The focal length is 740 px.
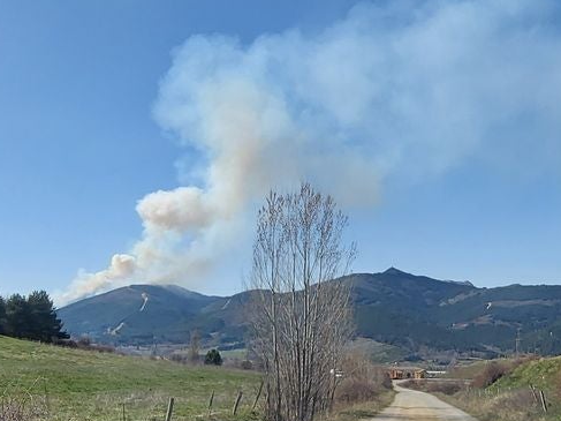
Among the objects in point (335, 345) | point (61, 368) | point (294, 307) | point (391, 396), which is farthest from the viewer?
point (391, 396)

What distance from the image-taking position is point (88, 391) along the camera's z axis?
44697 millimetres

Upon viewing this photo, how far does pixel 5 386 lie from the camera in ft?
132

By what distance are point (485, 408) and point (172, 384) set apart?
2419cm

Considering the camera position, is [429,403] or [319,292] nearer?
[319,292]

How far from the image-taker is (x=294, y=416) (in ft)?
100

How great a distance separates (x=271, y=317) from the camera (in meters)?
33.0

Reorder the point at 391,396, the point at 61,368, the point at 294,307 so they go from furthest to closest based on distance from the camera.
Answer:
the point at 391,396, the point at 61,368, the point at 294,307

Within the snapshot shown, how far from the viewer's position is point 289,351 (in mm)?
31596

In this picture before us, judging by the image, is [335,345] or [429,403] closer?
[335,345]

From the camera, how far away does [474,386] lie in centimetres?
7929

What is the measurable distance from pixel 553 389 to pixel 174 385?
90.5 ft

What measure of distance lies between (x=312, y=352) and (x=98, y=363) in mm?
37805

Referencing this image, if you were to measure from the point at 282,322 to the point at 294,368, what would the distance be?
2.15 m

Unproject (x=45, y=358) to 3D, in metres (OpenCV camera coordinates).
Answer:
(-18.91, 11.94, 60.75)

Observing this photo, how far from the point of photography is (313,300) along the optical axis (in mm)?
33648

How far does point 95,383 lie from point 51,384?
4.64 metres

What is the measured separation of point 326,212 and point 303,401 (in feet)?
27.4

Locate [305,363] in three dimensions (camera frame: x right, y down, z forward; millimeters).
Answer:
(1138, 6661, 32106)

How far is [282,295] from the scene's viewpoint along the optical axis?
1315 inches

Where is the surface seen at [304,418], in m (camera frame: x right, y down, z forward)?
(1.06, 8.73, 31.15)

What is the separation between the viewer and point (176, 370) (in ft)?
251

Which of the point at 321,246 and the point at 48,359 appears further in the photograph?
the point at 48,359
